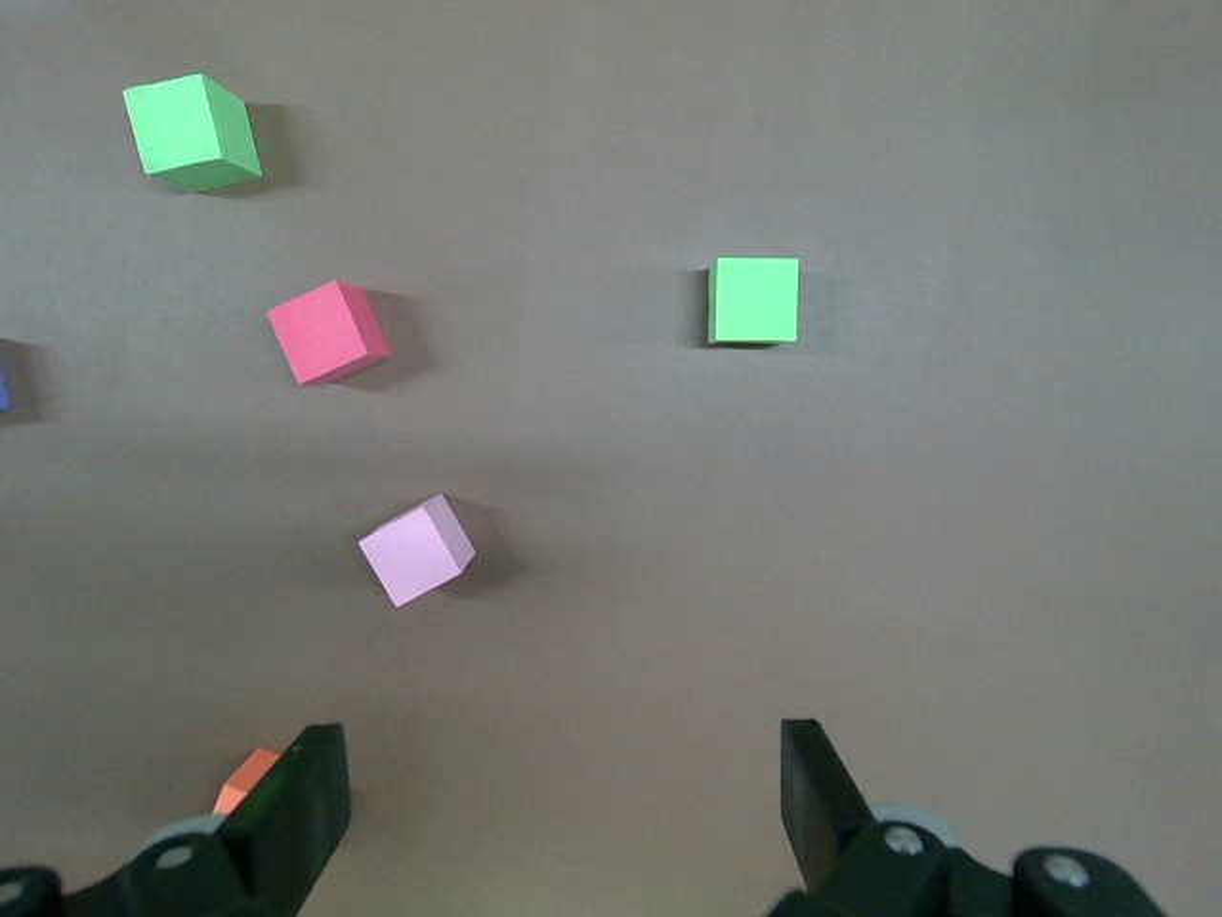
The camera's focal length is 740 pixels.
- Suppose the green cube seen at [753, 291] leans over sideways onto the pink block seen at [329, 329]. Which side of the green cube seen at [753, 291] should be propped, right or left, camera's view? Return JSON.
- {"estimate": "left"}
- If I exchange the positions of the green block seen at [188, 123] and the green cube seen at [753, 291], which way does the green cube seen at [753, 291] travel in this photo, left or right? Return JSON.
- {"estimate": "left"}
- If the items were listed from top to bottom as they appear in the image, would the pink block seen at [329, 329] come before the green block seen at [188, 123]? Return JSON.
- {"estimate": "no"}
- If the left and right halves of the photo were swapped, would the green block seen at [188, 123] end up in the left half? Return JSON.
- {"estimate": "no"}
